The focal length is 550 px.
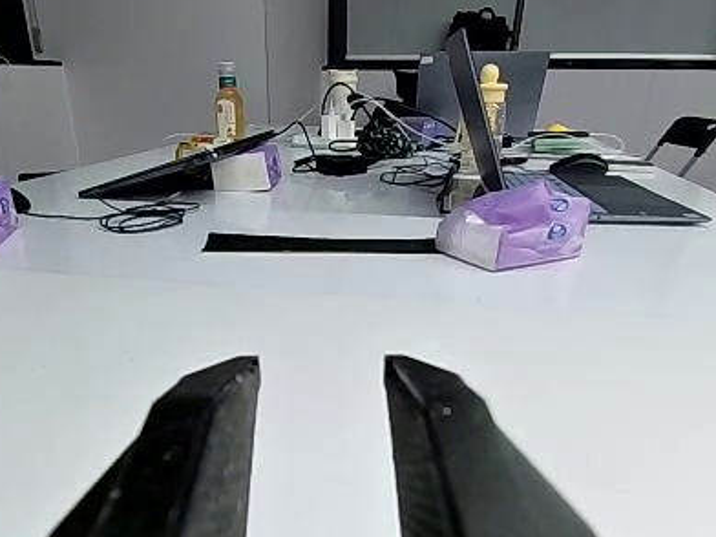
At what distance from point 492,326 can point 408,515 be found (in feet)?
1.156

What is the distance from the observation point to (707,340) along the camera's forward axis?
397 millimetres

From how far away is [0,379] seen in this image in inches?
12.73

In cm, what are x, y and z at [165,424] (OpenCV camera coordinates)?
(-2.6, 2.1, 7.1)

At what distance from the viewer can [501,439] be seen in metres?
0.069

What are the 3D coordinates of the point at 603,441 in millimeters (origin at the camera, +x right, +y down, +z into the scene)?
(125, 88, 278)

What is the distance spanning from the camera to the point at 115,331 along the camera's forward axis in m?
0.392

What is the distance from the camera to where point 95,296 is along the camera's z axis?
460mm

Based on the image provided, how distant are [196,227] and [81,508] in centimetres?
65.0

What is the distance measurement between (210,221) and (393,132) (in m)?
0.633

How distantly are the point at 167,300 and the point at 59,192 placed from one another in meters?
0.527

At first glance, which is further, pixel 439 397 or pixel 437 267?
pixel 437 267

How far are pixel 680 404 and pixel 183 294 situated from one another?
369 mm

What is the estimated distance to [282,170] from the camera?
1.094 metres

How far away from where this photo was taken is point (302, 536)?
0.209 m

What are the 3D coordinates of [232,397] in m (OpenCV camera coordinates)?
(-0.019, 0.019, 0.080)

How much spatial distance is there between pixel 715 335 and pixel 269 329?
1.056 feet

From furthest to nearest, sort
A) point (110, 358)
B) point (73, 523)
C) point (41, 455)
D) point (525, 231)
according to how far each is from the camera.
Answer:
point (525, 231)
point (110, 358)
point (41, 455)
point (73, 523)

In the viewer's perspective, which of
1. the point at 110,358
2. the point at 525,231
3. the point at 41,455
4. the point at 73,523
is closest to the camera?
the point at 73,523

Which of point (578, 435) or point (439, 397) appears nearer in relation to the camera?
point (439, 397)

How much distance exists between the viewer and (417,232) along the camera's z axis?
673 millimetres

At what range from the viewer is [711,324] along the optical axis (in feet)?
1.399

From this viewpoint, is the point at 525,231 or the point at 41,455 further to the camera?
the point at 525,231
